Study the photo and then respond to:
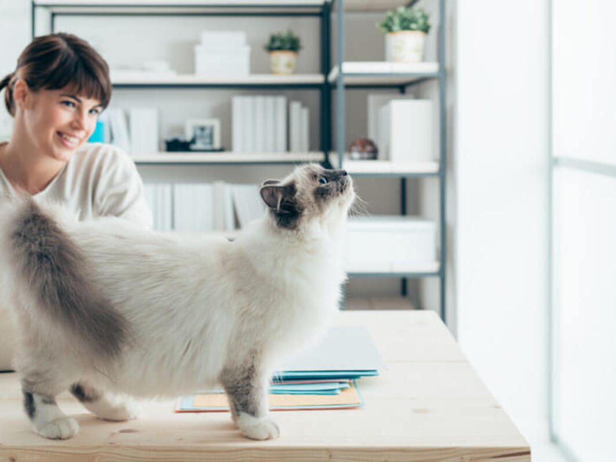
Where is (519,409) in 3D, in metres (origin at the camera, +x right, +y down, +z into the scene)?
(0.77, 0.65, 2.93)

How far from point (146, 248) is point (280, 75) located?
282 centimetres

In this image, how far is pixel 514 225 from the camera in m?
2.89

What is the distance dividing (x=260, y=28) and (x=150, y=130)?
28.7 inches

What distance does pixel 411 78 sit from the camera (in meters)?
3.29

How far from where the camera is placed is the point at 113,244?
88cm

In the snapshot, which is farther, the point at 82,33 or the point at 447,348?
the point at 82,33

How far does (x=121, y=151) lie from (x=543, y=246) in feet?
5.53

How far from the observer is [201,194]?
3733 mm

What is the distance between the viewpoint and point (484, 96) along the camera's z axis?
9.43ft

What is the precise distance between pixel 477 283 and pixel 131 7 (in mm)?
2006

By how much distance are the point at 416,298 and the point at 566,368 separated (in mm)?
1094

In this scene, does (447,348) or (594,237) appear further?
(594,237)

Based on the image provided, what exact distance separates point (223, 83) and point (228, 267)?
9.28 ft

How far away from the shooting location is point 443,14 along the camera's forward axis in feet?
9.67

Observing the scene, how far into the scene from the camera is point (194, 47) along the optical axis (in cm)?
388

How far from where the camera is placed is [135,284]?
868 millimetres

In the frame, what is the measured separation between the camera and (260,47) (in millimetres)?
3930

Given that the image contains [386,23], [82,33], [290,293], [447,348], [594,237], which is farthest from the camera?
[82,33]

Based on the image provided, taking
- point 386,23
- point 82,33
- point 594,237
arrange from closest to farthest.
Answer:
point 594,237
point 386,23
point 82,33

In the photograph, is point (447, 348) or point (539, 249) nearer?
point (447, 348)

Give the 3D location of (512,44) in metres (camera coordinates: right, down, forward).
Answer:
(0.73, -0.67, 2.86)

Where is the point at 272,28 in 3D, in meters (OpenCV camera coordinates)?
(-0.17, -0.98, 3.92)
